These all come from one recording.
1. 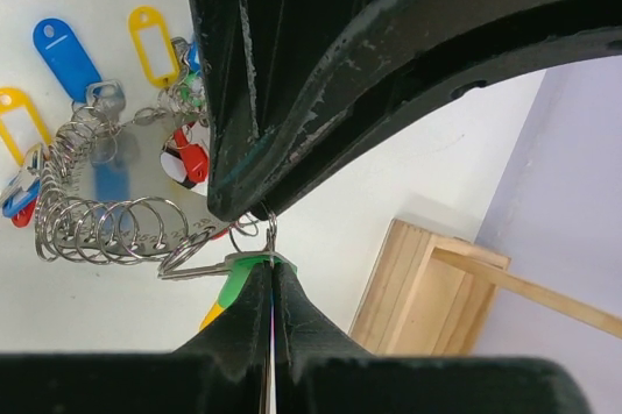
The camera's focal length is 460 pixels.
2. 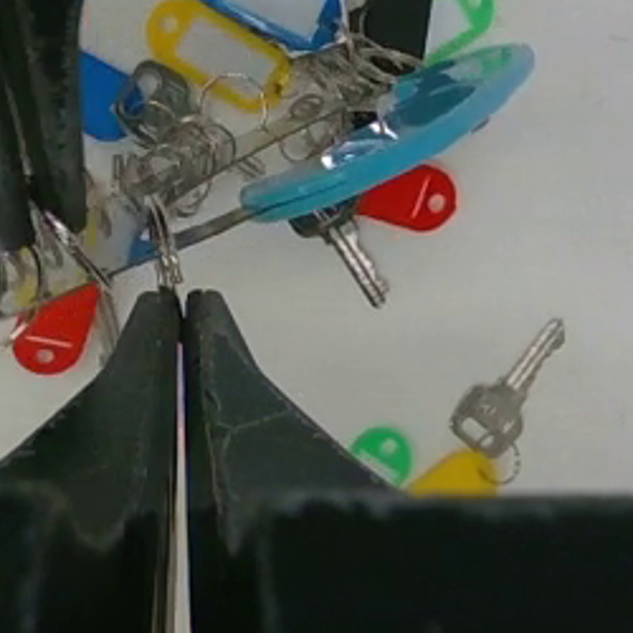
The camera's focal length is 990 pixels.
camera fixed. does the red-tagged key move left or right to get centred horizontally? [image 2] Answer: left
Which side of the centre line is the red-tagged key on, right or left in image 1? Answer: left
